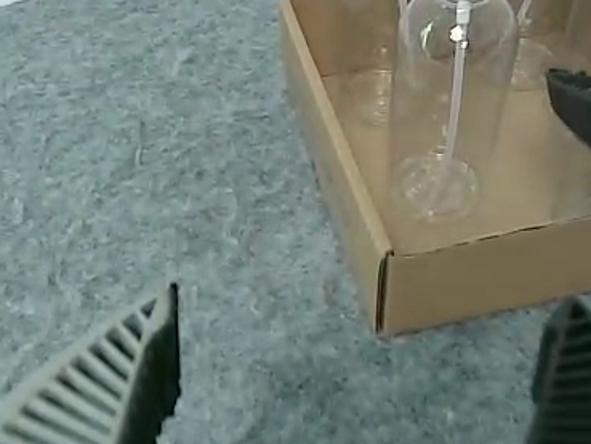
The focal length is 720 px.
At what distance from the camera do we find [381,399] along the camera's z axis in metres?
0.253

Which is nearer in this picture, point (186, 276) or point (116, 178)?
point (186, 276)

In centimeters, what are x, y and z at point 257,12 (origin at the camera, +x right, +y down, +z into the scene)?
(-2.2, -12.2, 41.2)

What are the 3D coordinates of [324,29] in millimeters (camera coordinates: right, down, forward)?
(14, -91, 341)

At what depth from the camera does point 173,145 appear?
0.343m

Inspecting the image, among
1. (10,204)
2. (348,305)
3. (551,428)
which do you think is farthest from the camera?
(10,204)

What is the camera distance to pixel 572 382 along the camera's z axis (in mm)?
103

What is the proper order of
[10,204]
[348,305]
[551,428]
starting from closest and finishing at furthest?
[551,428] < [348,305] < [10,204]

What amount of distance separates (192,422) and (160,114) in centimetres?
16.6

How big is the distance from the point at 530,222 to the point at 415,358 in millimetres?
80

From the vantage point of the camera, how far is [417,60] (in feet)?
0.815

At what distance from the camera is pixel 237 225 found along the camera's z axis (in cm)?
30.8

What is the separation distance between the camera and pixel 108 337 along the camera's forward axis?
107mm

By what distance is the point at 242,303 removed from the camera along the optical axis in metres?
0.282

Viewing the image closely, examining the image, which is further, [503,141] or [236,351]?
[503,141]

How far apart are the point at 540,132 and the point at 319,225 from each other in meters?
0.111

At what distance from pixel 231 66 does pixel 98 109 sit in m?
0.073

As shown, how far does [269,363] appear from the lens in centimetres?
26.4

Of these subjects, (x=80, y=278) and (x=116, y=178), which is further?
(x=116, y=178)

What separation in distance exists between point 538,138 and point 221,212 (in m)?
0.145

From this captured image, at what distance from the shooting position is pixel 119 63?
0.391 m

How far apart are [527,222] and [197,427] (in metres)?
0.153

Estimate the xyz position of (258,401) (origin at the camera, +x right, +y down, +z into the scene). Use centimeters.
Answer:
(-1.3, 6.2, 25.5)
